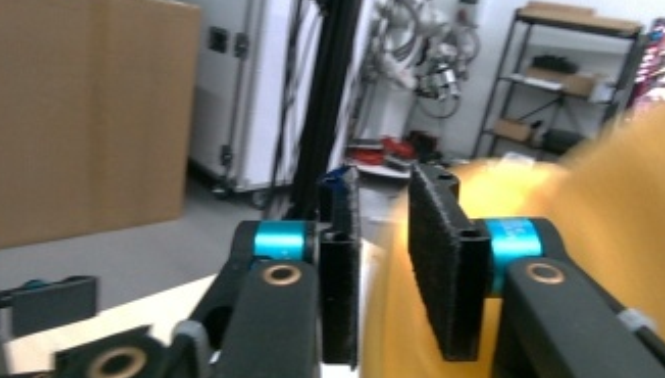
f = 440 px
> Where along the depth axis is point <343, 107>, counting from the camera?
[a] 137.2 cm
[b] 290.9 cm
a
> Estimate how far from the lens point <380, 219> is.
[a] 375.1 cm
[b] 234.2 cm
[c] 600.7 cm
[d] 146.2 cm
b
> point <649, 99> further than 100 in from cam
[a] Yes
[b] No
b
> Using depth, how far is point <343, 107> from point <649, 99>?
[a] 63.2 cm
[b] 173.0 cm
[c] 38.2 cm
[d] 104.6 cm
d
